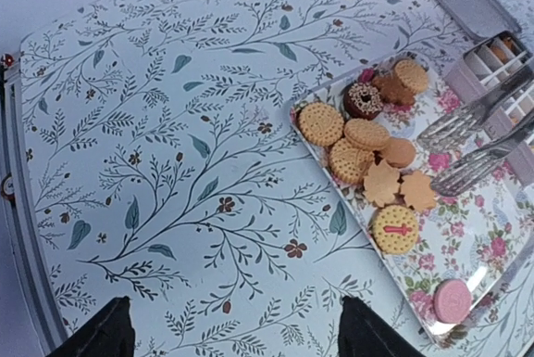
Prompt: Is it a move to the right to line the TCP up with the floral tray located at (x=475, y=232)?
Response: yes

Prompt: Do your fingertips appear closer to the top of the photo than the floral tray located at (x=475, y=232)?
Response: no

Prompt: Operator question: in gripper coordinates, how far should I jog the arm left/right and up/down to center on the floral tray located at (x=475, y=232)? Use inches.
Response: 10.0in to the right; 3.9in down

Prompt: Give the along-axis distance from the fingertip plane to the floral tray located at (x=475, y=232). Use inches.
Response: 5.6in

